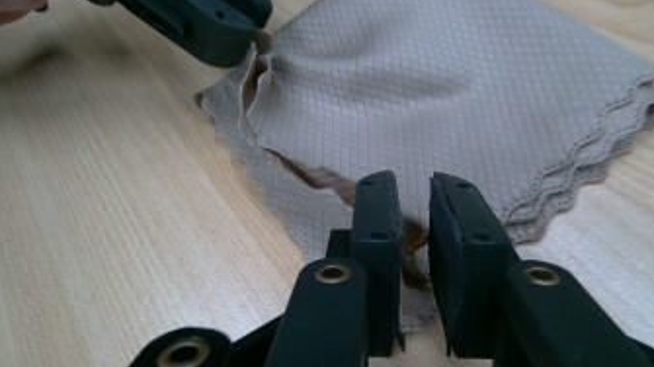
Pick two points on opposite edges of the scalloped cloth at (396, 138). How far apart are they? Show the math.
True size ≈ 12.6 cm
Edges: (286, 225), (558, 12)
Size in pixels = sqrt((558 - 286)^2 + (225 - 12)^2) = 345 px
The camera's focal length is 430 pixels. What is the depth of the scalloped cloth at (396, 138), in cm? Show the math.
Distance = focal length * true size / size in pixels = 430 * 12.6 / 345 = 15.7 cm
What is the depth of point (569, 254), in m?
0.120
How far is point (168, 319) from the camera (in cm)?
13.2
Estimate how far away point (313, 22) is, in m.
0.177
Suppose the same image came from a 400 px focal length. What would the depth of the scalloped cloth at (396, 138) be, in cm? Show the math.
Distance = focal length * true size / size in pixels = 400 * 12.6 / 345 = 14.6 cm
